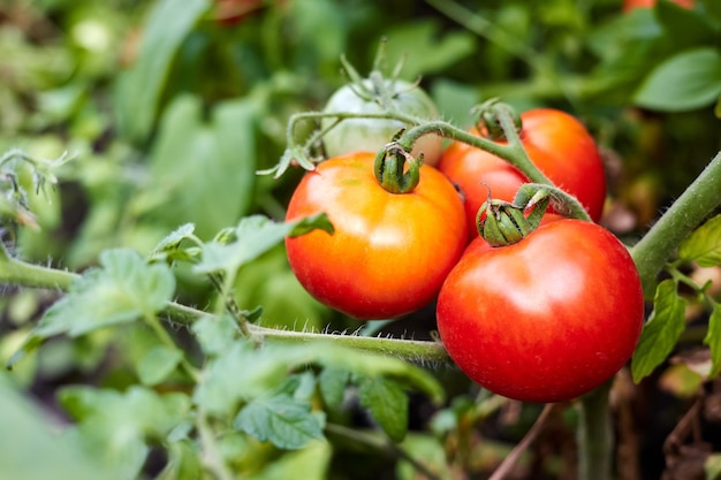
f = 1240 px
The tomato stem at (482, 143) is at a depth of 45.3 cm.
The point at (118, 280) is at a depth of 37.8 cm.
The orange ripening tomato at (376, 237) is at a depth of 44.1 cm.
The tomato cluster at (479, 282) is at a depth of 42.2 cm.
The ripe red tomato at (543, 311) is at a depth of 41.4 cm.
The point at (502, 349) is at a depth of 41.9 cm.
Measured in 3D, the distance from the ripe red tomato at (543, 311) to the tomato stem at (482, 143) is 7.3 cm.
